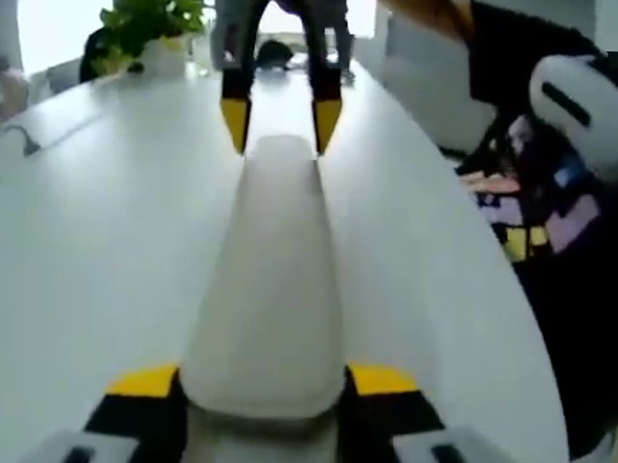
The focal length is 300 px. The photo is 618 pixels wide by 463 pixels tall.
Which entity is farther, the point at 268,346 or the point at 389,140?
the point at 389,140

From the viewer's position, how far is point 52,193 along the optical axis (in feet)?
0.710

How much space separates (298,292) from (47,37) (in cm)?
391.0

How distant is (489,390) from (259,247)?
137 mm

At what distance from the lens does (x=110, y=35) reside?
2.120 feet

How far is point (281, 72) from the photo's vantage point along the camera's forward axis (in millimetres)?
789

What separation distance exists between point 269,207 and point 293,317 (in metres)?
0.067

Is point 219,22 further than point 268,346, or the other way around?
point 219,22

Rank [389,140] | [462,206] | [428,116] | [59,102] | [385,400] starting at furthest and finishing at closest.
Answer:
[428,116] → [59,102] → [389,140] → [462,206] → [385,400]

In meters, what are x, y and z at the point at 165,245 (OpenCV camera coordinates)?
(-0.092, 0.009, 0.177)

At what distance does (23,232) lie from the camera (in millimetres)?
168

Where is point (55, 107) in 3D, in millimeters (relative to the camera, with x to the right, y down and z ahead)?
(-717, -370, 573)

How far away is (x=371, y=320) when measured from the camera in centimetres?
14.7

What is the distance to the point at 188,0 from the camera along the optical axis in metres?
0.673

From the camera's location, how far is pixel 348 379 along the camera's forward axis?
0.320 ft

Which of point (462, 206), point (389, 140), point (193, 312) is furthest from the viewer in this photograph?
point (389, 140)

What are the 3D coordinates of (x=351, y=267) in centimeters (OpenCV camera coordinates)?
(2.5, 2.2, 17.7)

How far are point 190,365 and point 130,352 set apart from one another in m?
0.052

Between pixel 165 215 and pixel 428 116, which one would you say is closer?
pixel 165 215

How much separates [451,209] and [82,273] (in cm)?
28.8

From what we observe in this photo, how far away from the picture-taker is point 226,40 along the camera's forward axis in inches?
6.98

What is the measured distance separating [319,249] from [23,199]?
31.4 cm

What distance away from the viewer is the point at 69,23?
5.699ft
